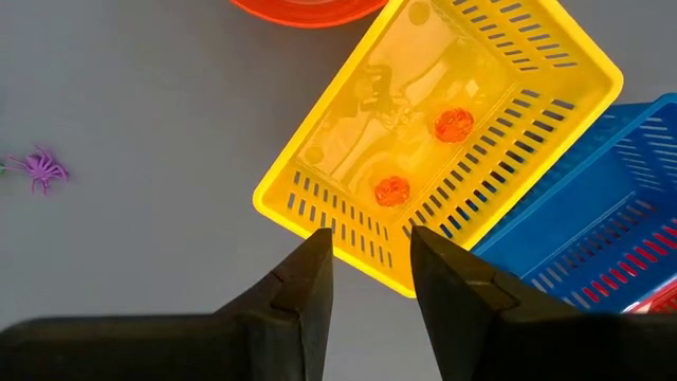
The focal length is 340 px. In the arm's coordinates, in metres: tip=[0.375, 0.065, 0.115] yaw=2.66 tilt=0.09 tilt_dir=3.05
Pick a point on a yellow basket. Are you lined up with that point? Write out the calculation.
Yellow basket: at (497, 126)
Going straight down, the gripper lands at: (338, 162)
Error right in the picture ≈ 0.095 m
Error up in the picture ≈ 0.024 m
Picture right, in the arm's axes = (cos(yaw), sin(yaw)) = (cos(2.66), sin(2.66)) = (-0.886, 0.463)
Picture up, in the arm's axes = (-sin(yaw), cos(yaw)) = (-0.463, -0.886)
Move = error right × picture right + error up × picture up = 0.095 × (-0.886, 0.463) + 0.024 × (-0.463, -0.886) = (-0.095, 0.023) m
New position = tip + move = (0.375, 0.065) + (-0.095, 0.023) = (0.280, 0.088) m
Length of the move = √((-0.095)² + 0.023²) = 0.098 m
Lined up (within 0.02 m)? 0.098 ≥ 0.02, so no
